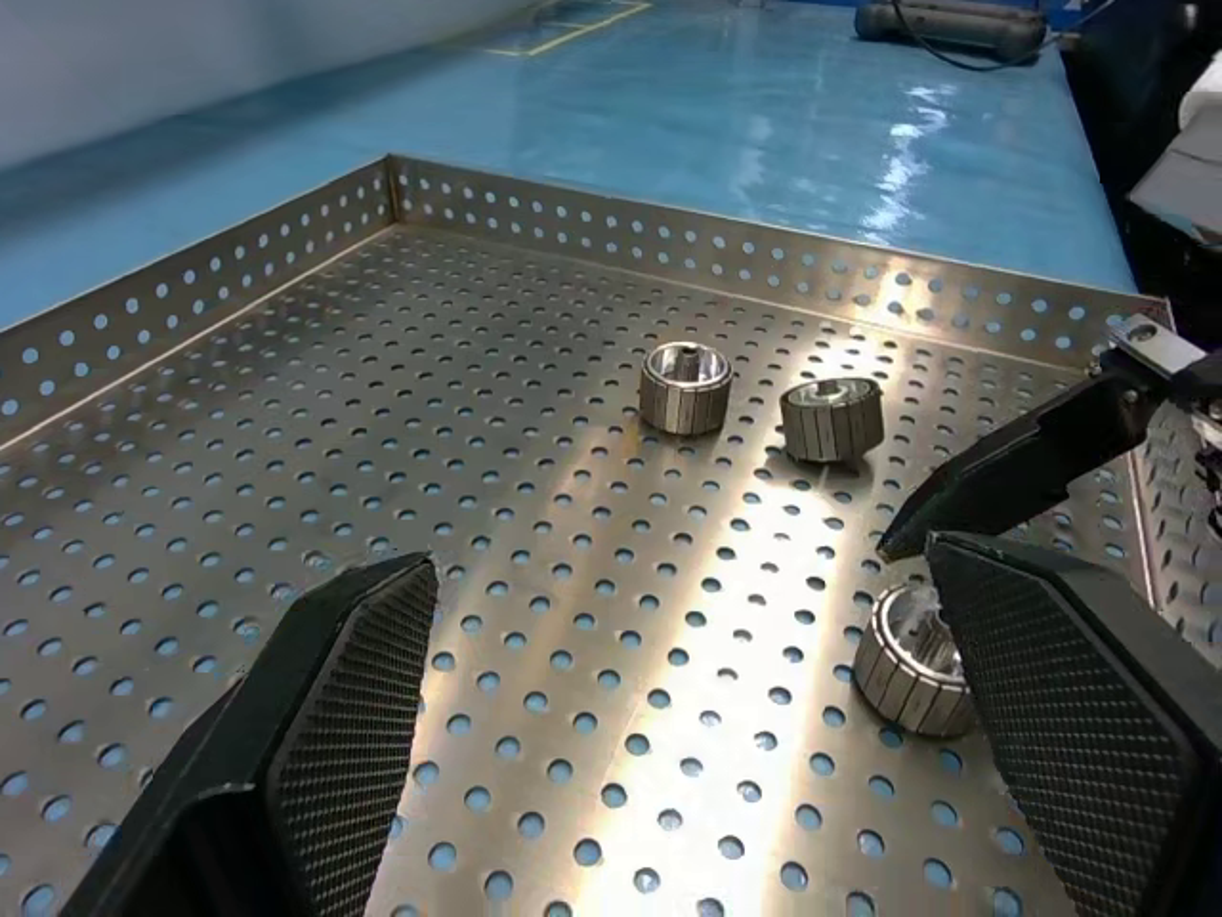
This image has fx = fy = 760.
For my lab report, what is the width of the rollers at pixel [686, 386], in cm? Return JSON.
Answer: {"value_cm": 3.3}
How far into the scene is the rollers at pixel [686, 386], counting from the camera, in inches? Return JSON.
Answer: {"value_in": 10.8}
